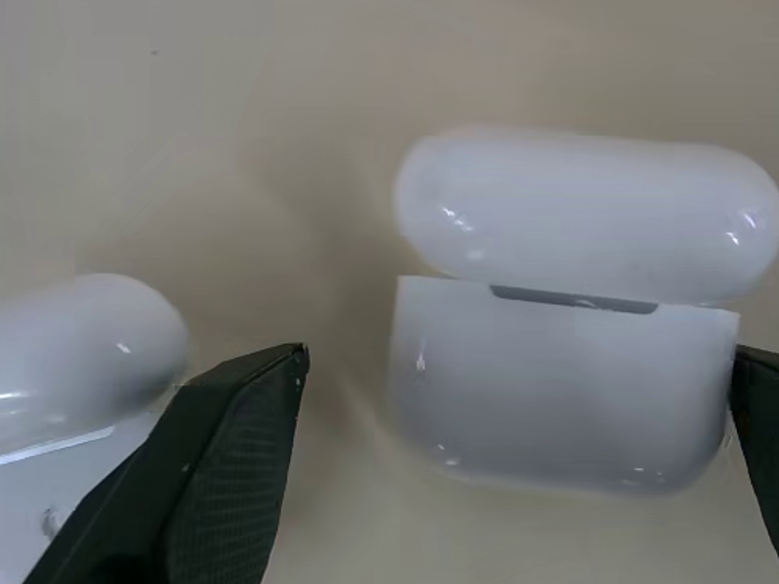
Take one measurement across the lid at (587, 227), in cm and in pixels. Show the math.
Physical span ≈ 1.9 cm
Opposite edges: (582, 292), (595, 138)
Span in pixels = √((595 - 582)² + (292 - 138)²) = 155 px
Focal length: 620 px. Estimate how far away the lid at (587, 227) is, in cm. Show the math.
Distance from the camera = focal length × physical span / span in pixels = 620 × 1.9 / 155 = 7.6 cm
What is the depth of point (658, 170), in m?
0.072
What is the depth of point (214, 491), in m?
0.066
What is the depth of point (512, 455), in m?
0.086
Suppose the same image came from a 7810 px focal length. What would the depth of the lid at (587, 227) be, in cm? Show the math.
Distance from the camera = focal length × physical span / span in pixels = 7810 × 1.9 / 155 = 95.7 cm
